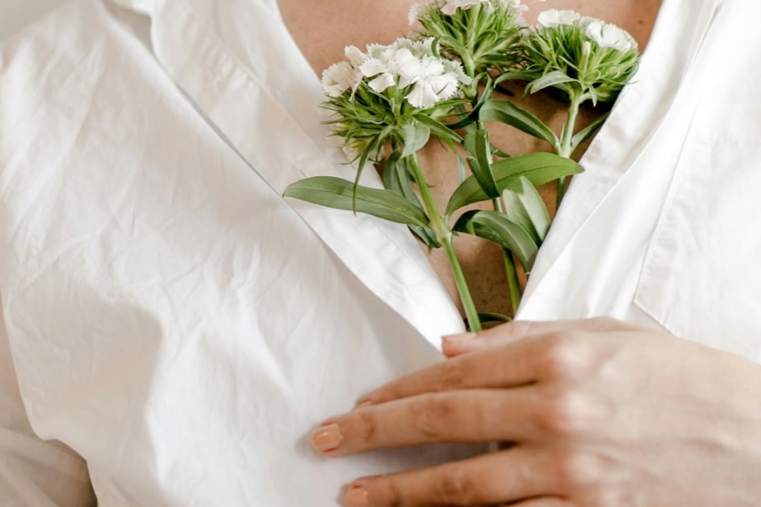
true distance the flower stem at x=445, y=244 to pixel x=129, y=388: 12 cm
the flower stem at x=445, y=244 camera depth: 52 cm
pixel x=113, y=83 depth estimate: 56 cm
